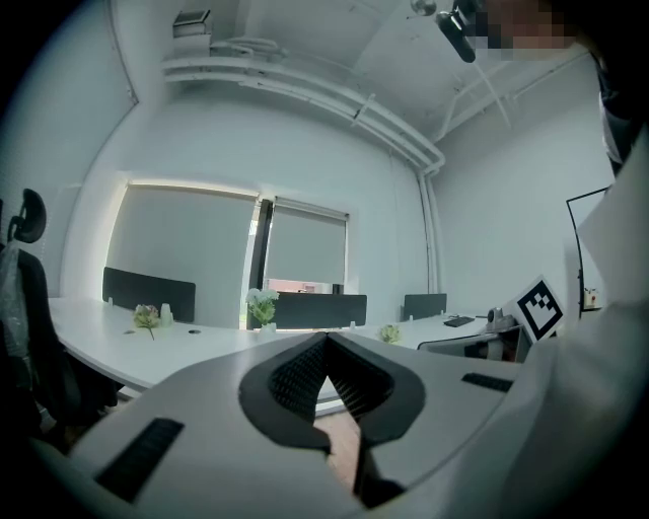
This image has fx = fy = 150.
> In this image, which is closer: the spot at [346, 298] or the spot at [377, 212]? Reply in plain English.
That would be the spot at [346, 298].
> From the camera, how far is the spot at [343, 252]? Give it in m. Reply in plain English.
Looks like 1.41 meters.
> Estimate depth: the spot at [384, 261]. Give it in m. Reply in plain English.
Maybe 1.36 meters.
